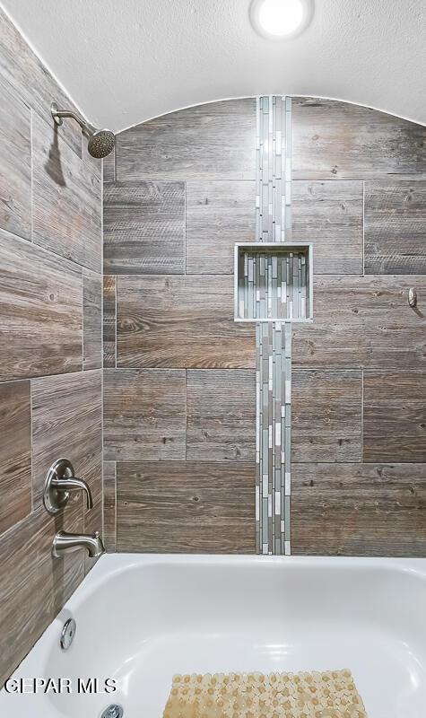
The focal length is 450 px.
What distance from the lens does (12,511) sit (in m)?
1.13

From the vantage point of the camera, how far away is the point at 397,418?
1.75 meters

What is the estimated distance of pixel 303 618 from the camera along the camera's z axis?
5.71 feet

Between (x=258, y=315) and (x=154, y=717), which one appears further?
(x=258, y=315)

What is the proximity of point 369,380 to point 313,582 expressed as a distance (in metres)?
0.82

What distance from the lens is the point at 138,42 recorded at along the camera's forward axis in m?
1.36

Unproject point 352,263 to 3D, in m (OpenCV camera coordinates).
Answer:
(0.54, -0.37, 1.74)

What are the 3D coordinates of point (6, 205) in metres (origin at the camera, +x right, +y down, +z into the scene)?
(-0.52, -0.38, 1.12)

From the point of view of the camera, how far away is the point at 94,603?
1.55 metres

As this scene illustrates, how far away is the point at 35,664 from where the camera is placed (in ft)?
3.83

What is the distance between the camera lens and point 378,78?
1.57 m

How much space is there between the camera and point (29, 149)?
4.02 ft

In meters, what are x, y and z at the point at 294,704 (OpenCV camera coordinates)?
(0.26, 1.10, 1.42)

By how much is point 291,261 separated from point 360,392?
60cm

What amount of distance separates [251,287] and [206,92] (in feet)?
2.48

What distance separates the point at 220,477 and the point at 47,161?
126cm

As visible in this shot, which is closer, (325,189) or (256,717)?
(256,717)

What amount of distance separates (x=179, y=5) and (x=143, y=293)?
3.01 ft

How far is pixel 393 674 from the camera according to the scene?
1557 mm

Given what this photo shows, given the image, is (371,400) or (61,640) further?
(371,400)

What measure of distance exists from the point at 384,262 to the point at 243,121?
78 centimetres
